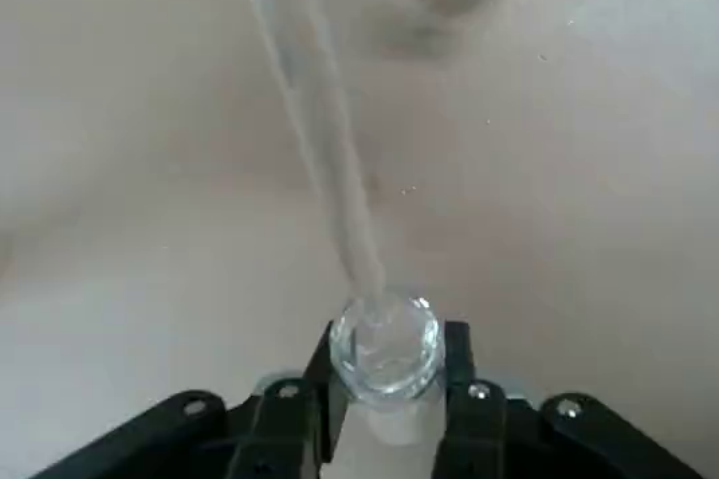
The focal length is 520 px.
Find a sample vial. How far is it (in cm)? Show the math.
Position in the image: (386, 354)
Opposite edges: (387, 293), (387, 409)
Span in the image = 409 - 293 = 116 px
True span: about 2.7 cm
Distance from the camera = focal length * true span / span in the image = 520 * 2.7 / 116 = 12.1 cm
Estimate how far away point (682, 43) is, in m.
0.33
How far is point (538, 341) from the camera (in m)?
0.29
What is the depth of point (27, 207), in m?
0.35
